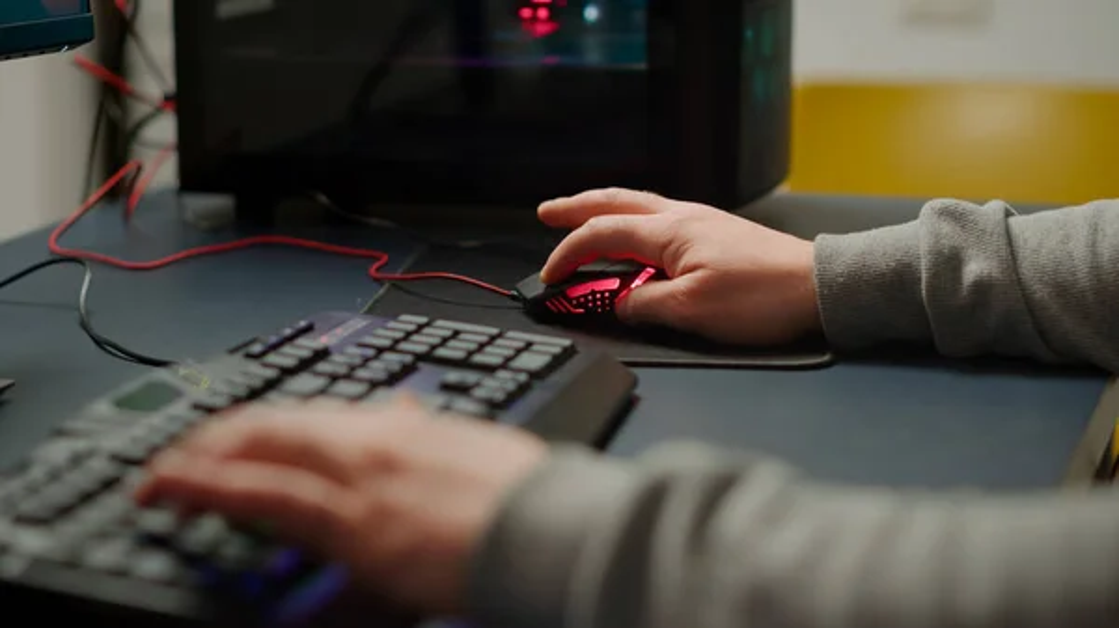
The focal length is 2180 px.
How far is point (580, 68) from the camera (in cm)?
194.3
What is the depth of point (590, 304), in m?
1.62
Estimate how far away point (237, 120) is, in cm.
202.0
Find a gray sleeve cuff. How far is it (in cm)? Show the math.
Position in the image: (871, 287)
Edges: (866, 232), (877, 343)
Size in the image = sqrt((877 - 866)^2 + (343 - 232)^2) = 112 px
True size: about 8.0 cm
Distance from the camera = focal length * true size / size in the image = 2180 * 8.0 / 112 = 155.7 cm
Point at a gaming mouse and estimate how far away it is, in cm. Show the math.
Position in the image: (584, 291)
Edges: (524, 306), (663, 273)
Size in the image = sqrt((663 - 524)^2 + (306 - 273)^2) = 143 px
True size: about 10.6 cm
Distance from the camera = focal length * true size / size in the image = 2180 * 10.6 / 143 = 161.6 cm
